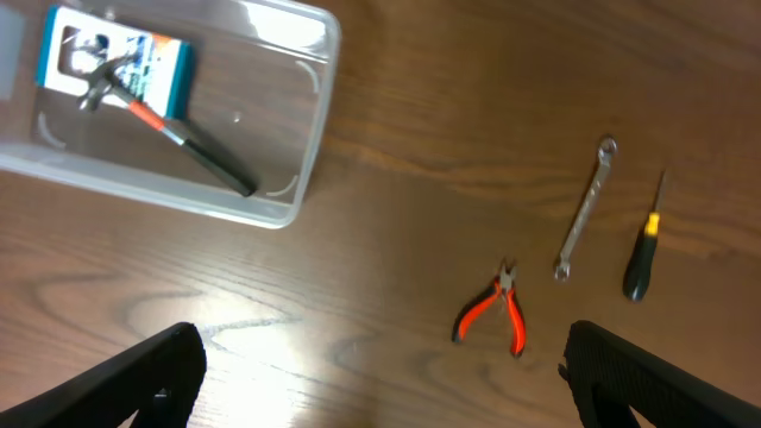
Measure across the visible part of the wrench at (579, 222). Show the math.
Physical size ≈ 16.9 cm
Endpoints: (559, 279), (611, 137)
Size in pixels = sqrt((611 - 559)^2 + (279 - 137)^2) = 151 px
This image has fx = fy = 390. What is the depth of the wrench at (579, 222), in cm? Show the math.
Distance from the camera = focal length * physical size / size in pixels = 390 * 16.9 / 151 = 43.6 cm
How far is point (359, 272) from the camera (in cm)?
42.6
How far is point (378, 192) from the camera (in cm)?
42.1
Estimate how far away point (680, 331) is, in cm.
44.8
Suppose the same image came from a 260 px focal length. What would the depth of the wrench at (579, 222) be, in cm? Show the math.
Distance from the camera = focal length * physical size / size in pixels = 260 * 16.9 / 151 = 29.1 cm
